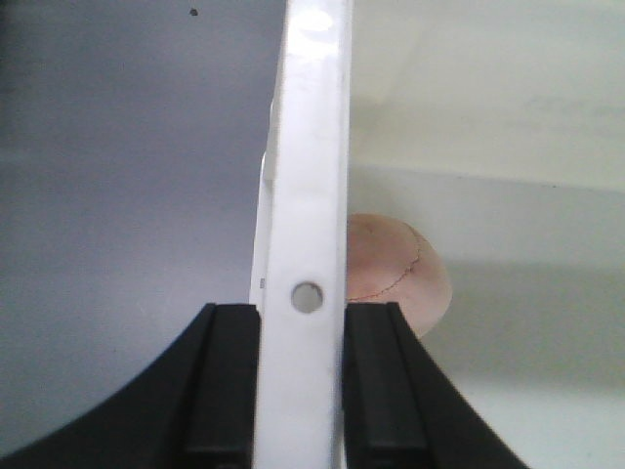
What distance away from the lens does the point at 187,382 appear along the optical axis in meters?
0.079

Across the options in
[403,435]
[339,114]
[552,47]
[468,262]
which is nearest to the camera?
[403,435]

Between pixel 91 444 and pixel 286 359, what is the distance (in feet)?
0.109

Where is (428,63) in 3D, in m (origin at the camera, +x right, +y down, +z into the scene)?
(0.055, -0.065, 0.211)

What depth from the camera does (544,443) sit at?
0.356m

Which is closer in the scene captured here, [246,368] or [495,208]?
[246,368]

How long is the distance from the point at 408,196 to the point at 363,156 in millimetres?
68

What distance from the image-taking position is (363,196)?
516 millimetres

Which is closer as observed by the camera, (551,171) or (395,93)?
(395,93)

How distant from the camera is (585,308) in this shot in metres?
0.494

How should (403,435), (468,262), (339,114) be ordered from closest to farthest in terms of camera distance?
1. (403,435)
2. (339,114)
3. (468,262)

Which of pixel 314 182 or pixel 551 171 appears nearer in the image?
pixel 314 182

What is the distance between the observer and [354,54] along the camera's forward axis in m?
0.200

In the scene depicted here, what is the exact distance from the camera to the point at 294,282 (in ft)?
0.290

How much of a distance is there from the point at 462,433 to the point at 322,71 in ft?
0.238

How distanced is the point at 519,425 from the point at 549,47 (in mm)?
286

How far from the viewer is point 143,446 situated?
64 millimetres

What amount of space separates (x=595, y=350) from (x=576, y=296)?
2.45 inches

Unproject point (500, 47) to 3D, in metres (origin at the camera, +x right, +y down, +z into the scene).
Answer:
(0.083, -0.069, 0.203)

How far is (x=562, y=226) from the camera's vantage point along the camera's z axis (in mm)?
561

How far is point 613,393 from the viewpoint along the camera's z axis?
421 mm

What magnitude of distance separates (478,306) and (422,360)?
1.283 ft

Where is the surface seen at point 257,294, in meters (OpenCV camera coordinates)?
(-0.051, 0.094, 0.557)
